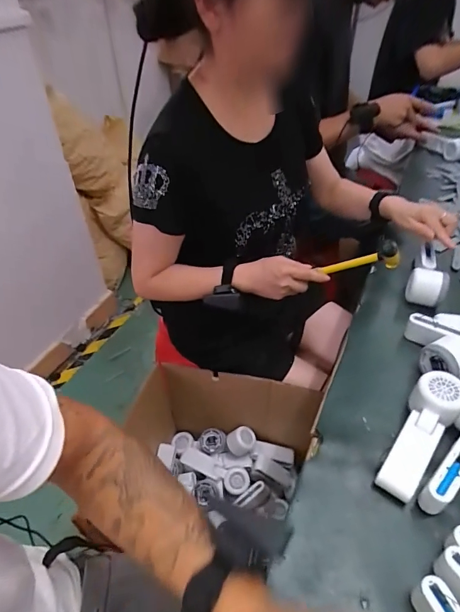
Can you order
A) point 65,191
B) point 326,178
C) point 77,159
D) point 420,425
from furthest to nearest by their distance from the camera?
point 77,159 → point 65,191 → point 326,178 → point 420,425

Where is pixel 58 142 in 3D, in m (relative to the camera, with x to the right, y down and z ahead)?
(-0.504, -0.478, 1.159)

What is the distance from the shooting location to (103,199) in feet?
5.014

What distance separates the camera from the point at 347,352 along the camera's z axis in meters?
0.578

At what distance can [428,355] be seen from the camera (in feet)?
1.680

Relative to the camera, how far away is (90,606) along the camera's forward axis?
44.9 centimetres

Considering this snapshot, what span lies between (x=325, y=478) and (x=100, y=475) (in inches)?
9.64

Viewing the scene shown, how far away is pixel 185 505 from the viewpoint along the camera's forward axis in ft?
1.087

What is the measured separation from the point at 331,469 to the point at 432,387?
162 mm

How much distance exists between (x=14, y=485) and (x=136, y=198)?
46.5 cm

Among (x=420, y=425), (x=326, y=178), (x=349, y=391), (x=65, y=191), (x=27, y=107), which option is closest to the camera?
(x=420, y=425)

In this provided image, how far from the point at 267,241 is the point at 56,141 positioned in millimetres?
803

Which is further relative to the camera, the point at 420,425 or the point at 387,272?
the point at 387,272

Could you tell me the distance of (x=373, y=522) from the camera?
39.4 centimetres

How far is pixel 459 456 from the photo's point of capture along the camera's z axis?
0.397 meters

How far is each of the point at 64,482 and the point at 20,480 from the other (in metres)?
0.088

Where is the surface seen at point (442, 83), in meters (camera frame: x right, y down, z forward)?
(0.848, -0.882, 1.525)

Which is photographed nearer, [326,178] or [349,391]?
[349,391]

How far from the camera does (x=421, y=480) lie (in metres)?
0.403

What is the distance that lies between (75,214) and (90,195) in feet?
1.026

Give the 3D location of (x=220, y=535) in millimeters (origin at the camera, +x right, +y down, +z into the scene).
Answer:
(-8, 188, 301)

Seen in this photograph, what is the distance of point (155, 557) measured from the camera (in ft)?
0.984

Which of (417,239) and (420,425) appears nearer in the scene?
(420,425)
